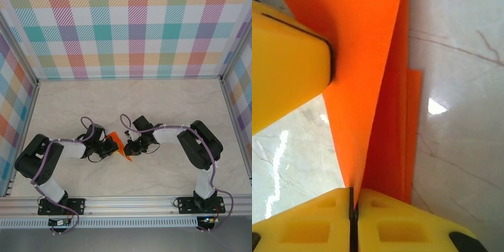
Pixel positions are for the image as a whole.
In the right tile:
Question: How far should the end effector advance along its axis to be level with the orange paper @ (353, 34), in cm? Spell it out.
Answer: one centimetre

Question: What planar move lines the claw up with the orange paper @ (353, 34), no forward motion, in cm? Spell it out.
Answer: left zero centimetres, up five centimetres

